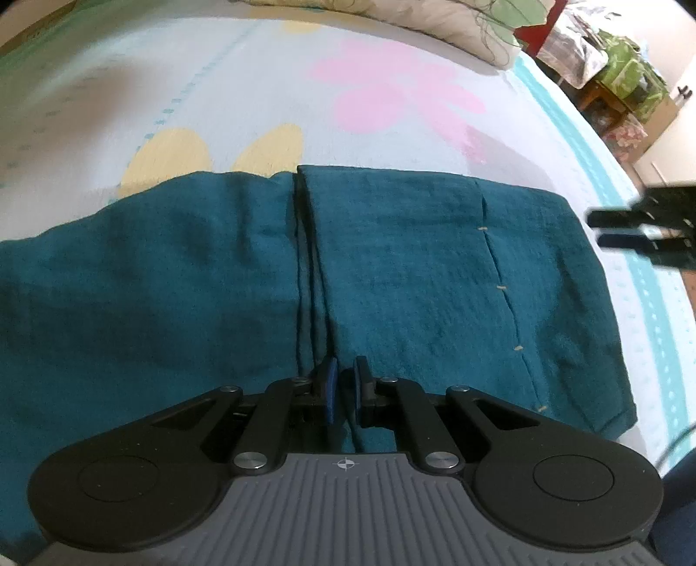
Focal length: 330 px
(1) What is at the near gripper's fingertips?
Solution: Folded edge of teal fabric
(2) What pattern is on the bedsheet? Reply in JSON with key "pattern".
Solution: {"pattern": "floral"}
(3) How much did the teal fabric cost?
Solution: I can't tell its price from the photo.
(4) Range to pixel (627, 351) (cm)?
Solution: 23.3
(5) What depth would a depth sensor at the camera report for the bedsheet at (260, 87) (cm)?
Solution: 25.5
